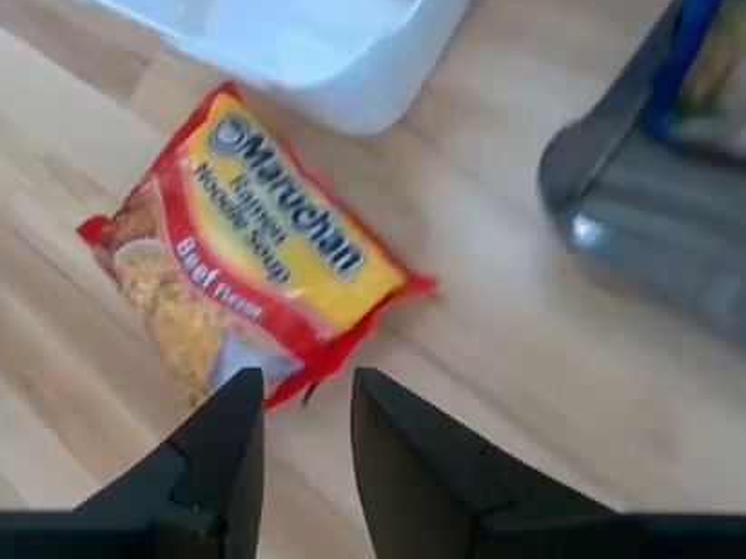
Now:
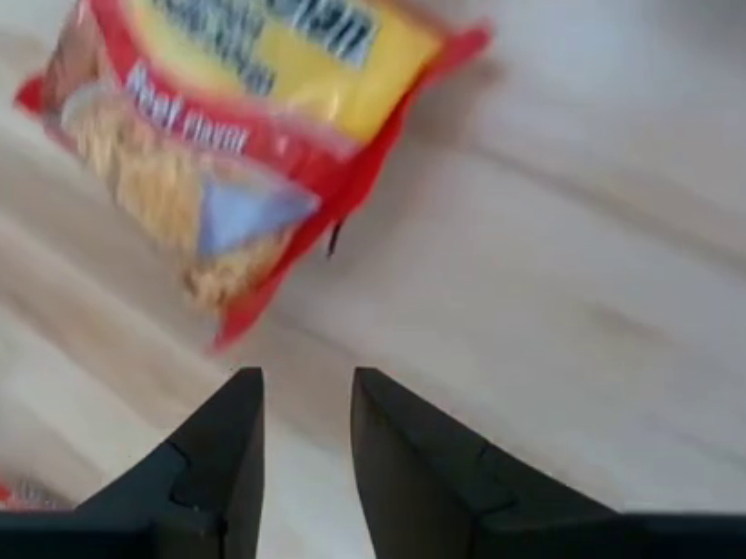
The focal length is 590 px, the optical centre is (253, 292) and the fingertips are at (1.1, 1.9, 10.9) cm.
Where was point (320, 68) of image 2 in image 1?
[321, 275]
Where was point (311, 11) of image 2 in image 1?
[321, 235]
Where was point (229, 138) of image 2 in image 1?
[248, 308]
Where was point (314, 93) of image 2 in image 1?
[315, 291]
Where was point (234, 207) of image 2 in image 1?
[241, 357]
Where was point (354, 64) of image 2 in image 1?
[345, 279]
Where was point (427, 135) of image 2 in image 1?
[385, 332]
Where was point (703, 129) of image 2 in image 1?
[566, 371]
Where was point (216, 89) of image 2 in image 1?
[245, 271]
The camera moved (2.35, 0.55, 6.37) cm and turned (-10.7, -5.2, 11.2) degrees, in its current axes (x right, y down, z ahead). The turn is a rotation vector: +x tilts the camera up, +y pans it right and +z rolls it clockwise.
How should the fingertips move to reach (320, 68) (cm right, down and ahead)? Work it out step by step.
Same point in image 1: (321, 275)
Lens distortion: small
Corrected for the turn = (321, 275) rotated by (10.7, 5.2, -11.2) degrees = (362, 143)
Shift in y = 143 - 68 = 75 px
Pixels from centre = 143 - 292 = -149 px
Depth = (focal length · move down - pixels from centre · move ahead) / shift = (590 · 0.55 - (-149) · 6.37) / 75 = (324.5 - (-949.13)) / 75 = 1273.63 / 75 = 17.0 cm
Right of the camera = (x - centre x) · depth / focal length = (320 - 253) · 17.0 / 590 = 1.9 cm
Down from the camera = (y - centre y) · depth / focal length = (68 - 292) · 17.0 / 590 = -6.5 cm
From the fingertips = (right, down, depth) - fingertips = (1.9, -6.5, 17.0) - (1.1, 1.9, 10.9) = (0.8, -8.4, 6.1) cm
Between the fingers? no
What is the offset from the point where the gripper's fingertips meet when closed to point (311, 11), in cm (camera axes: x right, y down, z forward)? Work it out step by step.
Same point in image 1: (321, 235)
Lens distortion: small
Corrected for the turn = (321, 235) rotated by (10.7, 5.2, -11.2) degrees = (355, 101)
Shift in y = 101 - 11 = 90 px
Pixels from centre = 101 - 292 = -191 px
Depth = (focal length · move down - pixels from centre · move ahead) / shift = (590 · 0.55 - (-191) · 6.37) / 90 = (324.5 - (-1216.67)) / 90 = 1541.17 / 90 = 17.1 cm
Right of the camera = (x - centre x) · depth / focal length = (311 - 253) · 17.1 / 590 = 1.7 cm
Down from the camera = (y - centre y) · depth / focal length = (11 - 292) · 17.1 / 590 = -8.1 cm
From the fingertips = (right, down, depth) - fingertips = (1.7, -8.1, 17.1) - (1.1, 1.9, 10.9) = (0.6, -10.0, 6.2) cm
Between the fingers? no
